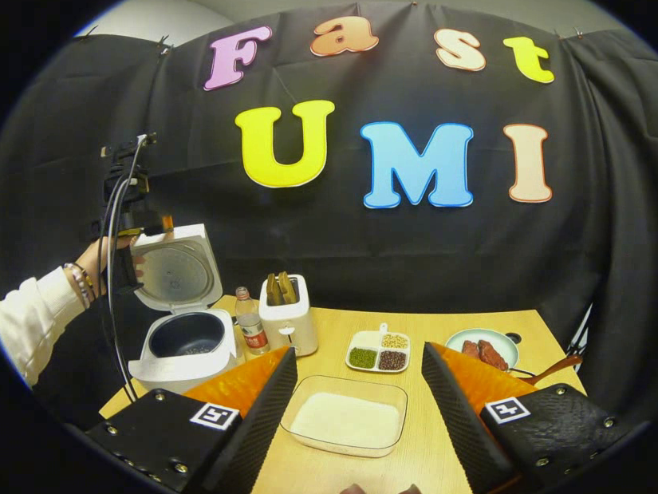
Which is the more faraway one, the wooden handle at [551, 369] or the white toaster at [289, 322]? white toaster
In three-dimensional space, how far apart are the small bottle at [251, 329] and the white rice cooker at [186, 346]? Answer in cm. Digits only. 18.8
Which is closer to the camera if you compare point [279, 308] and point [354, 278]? point [279, 308]
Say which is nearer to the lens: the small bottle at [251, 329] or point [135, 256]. point [135, 256]
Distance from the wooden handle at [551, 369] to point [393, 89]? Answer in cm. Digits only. 89.2
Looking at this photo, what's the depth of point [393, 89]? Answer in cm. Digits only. 62.2
